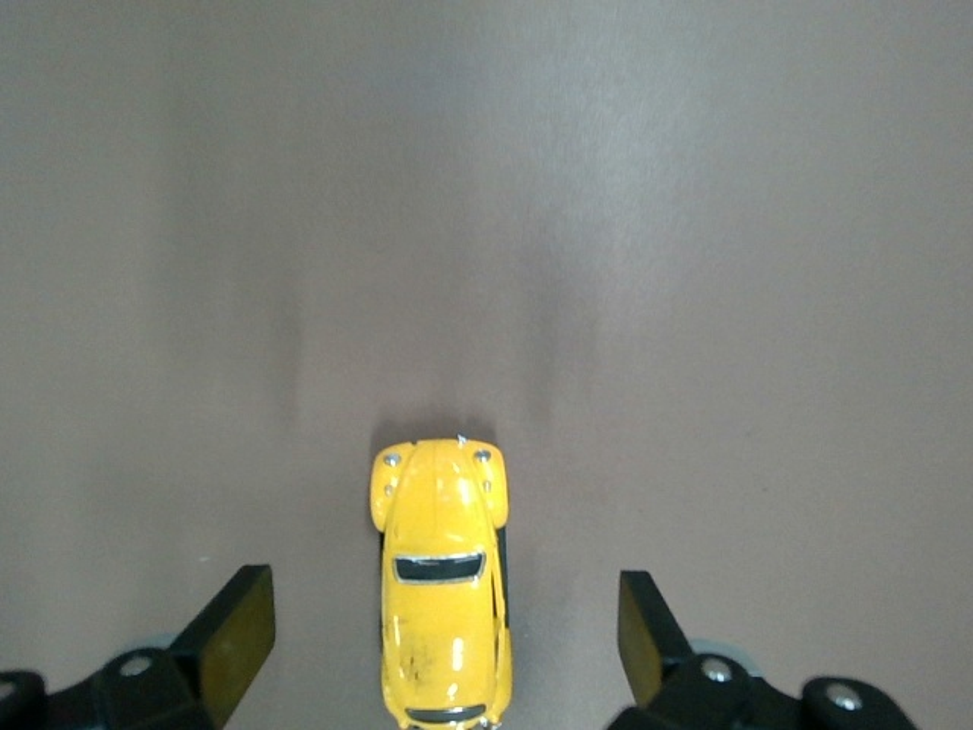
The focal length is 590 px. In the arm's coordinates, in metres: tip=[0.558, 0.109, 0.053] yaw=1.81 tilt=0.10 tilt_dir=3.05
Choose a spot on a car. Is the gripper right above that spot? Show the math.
Car: at (441, 603)
Going straight down, the gripper lands at: (453, 555)
Error right in the image: about -0.004 m
Error up in the image: about -0.015 m
Image right, in the arm's axes = (cos(yaw), sin(yaw)) = (cos(1.81), sin(1.81)) = (-0.237, 0.972)
Image up, in the arm's axes = (-sin(yaw), cos(yaw)) = (-0.972, -0.237)
Move = error right * image right + error up * image up = -0.004 * (-0.237, 0.972) + (-0.015) * (-0.972, -0.237) = (0.016, 0.000) m
New position = tip + move = (0.558, 0.109) + (0.016, 0.000) = (0.574, 0.109) m
Distance to move = sqrt(0.016^2 + 0.000^2) = 0.016 m
Lined up (within 0.02 m)? 0.016 < 0.02, so yes
